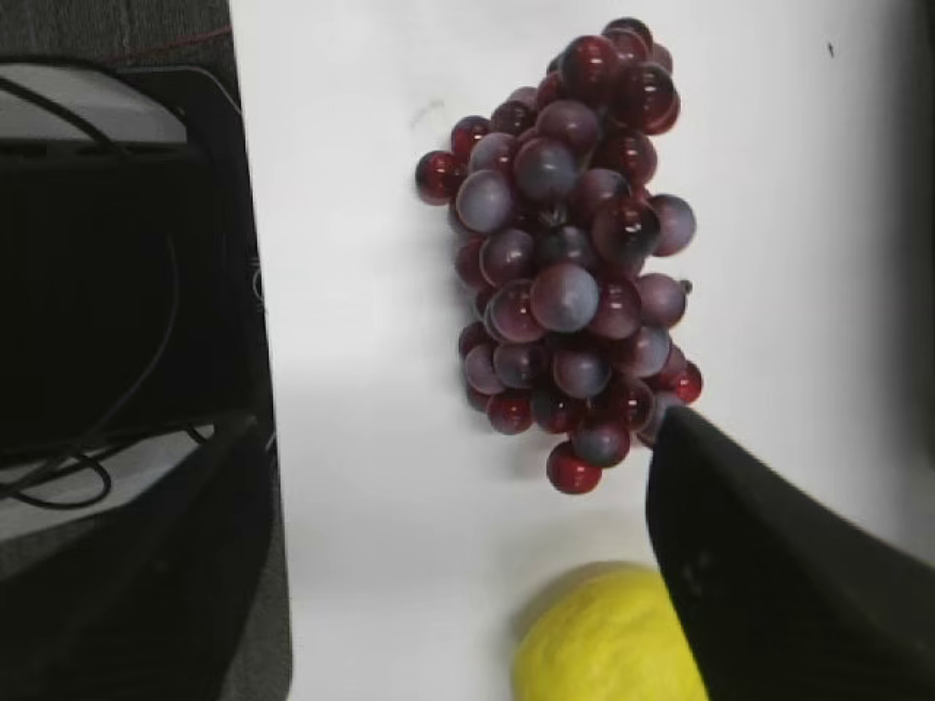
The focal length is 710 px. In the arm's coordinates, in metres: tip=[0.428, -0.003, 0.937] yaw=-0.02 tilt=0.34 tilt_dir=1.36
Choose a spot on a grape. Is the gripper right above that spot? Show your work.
Grape: pixel (573, 241)
Going straight down, the gripper lands at: (427, 353)
Error right in the picture ≈ 0.039 m
Error up in the picture ≈ 0.042 m
Picture right, in the arm's axes = (cos(yaw), sin(yaw)) = (cos(-0.02), sin(-0.02)) = (1.000, -0.020)
Picture up, in the arm's axes = (-sin(yaw), cos(yaw)) = (0.020, 1.000)
Move = error right × picture right + error up × picture up = 0.039 × (1.000, -0.020) + 0.042 × (0.020, 1.000) = (0.040, 0.041) m
Target = tip + move = (0.428, -0.003) + (0.040, 0.041) = (0.468, 0.038) m
Length of the move = √(0.040² + 0.041²) = 0.057 m
Lined up (within 0.02 m)? 0.057 ≥ 0.02, so no
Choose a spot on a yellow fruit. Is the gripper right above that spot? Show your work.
Yellow fruit: pixel (607, 643)
Going straight down, the gripper lands at: (427, 353)
Error right in the picture ≈ 0.058 m
Error up in the picture ≈ -0.090 m
Picture right, in the arm's axes = (cos(yaw), sin(yaw)) = (cos(-0.02), sin(-0.02)) = (1.000, -0.020)
Picture up, in the arm's axes = (-sin(yaw), cos(yaw)) = (0.020, 1.000)
Move = error right × picture right + error up × picture up = 0.058 × (1.000, -0.020) + (-0.090) × (0.020, 1.000) = (0.056, -0.091) m
Target = tip + move = (0.428, -0.003) + (0.056, -0.091) = (0.484, -0.094) m
Length of the move = √(0.056² + (-0.091)²) = 0.107 m
Lined up (within 0.02 m)? 0.107 ≥ 0.02, so no
